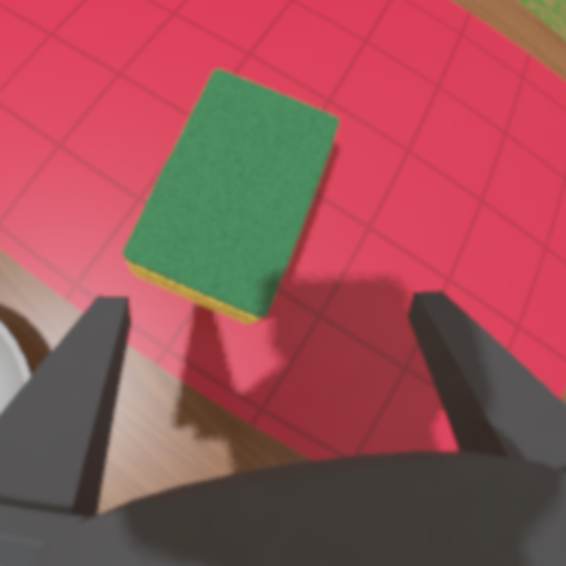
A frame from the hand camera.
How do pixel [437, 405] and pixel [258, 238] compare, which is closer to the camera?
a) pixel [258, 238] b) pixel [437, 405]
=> a
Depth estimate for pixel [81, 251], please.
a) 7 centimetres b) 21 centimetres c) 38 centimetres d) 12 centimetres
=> b
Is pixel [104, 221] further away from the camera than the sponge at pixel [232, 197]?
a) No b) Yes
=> b
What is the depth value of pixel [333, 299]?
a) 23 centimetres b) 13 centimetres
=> a
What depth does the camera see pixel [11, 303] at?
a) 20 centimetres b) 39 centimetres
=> a
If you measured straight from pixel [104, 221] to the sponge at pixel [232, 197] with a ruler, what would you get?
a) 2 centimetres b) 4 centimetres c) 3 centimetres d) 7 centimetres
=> d
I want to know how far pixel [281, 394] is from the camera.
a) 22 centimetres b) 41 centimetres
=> a
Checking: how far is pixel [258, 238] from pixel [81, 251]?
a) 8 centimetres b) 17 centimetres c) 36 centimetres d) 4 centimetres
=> a
